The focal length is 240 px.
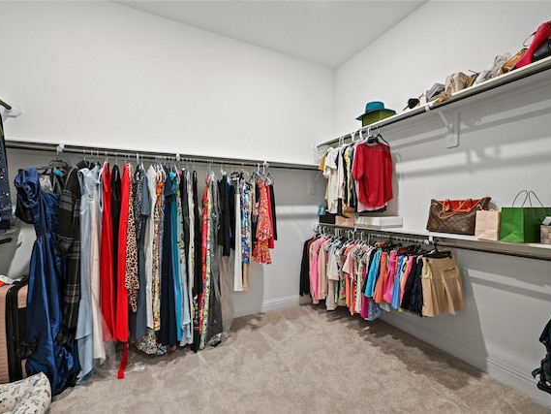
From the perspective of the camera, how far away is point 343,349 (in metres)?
2.03

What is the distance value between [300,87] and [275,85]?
13.9 inches

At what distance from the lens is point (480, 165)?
71.9 inches

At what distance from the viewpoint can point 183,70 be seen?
2.34 m

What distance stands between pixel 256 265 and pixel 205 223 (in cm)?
93

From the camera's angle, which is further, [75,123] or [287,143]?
[287,143]

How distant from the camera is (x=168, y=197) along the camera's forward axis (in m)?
1.91

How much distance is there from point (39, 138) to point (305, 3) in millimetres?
2500

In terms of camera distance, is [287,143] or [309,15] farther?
[287,143]

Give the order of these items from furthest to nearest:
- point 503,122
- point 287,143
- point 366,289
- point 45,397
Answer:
point 287,143 → point 366,289 → point 503,122 → point 45,397

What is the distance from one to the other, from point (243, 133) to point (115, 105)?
1191 millimetres

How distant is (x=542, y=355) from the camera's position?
5.06ft

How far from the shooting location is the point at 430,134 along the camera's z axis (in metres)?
2.13

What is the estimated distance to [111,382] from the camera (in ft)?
5.40

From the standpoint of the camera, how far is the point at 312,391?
5.21 ft

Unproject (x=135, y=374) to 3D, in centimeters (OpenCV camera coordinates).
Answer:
(-103, 122, 172)

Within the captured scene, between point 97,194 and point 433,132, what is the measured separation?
274cm

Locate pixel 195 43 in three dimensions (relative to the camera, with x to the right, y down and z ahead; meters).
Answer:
(-0.81, -1.64, 2.39)

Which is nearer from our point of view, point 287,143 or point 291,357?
point 291,357

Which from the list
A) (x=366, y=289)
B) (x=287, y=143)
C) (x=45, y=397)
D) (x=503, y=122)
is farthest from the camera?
(x=287, y=143)

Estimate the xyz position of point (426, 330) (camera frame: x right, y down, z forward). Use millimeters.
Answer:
(1325, 1082, 2165)

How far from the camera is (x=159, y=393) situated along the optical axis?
5.10ft

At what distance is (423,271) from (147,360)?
7.29ft
